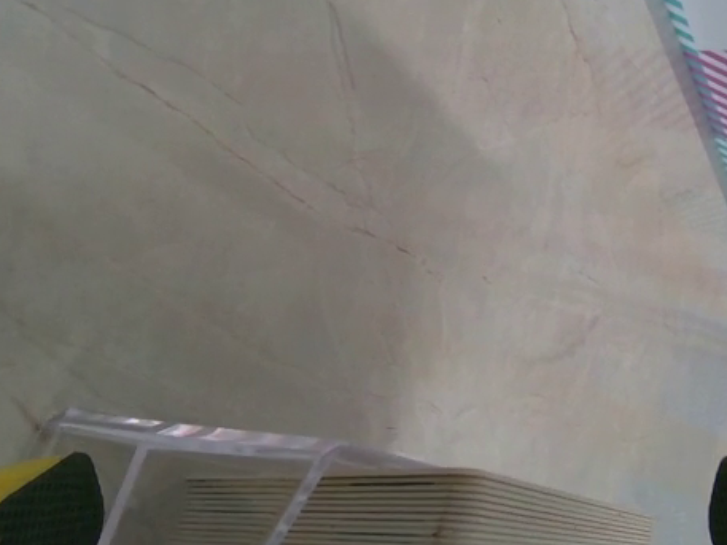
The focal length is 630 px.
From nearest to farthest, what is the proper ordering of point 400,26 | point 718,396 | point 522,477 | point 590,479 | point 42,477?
point 42,477 < point 400,26 < point 522,477 < point 590,479 < point 718,396

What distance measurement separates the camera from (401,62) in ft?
0.53

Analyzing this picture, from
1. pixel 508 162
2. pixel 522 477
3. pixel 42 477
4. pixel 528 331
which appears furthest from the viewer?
pixel 522 477

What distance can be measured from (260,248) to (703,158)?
287mm

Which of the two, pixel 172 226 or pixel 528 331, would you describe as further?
pixel 528 331

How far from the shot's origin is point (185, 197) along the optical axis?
128 millimetres

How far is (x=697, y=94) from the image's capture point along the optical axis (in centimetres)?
32.6

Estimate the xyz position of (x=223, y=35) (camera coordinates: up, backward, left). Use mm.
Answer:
(47, -125, 28)

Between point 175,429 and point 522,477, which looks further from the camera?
point 522,477

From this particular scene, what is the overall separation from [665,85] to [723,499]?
24.0 centimetres

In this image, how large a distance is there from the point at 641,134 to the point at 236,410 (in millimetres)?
218

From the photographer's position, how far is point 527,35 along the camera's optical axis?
19.5 cm

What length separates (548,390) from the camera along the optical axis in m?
0.26

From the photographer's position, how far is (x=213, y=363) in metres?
0.14

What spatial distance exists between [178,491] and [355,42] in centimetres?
11.1

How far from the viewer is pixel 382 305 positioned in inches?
6.93

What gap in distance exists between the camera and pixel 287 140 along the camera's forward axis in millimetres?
141

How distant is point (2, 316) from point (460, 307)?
0.432 feet

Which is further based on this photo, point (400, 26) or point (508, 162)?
point (508, 162)

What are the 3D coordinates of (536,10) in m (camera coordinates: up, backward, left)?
(0.084, -0.195, -0.056)

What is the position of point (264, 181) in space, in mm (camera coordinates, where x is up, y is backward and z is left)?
(20, -140, 22)

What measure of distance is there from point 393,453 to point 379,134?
0.10 meters

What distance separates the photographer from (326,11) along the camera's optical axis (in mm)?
140
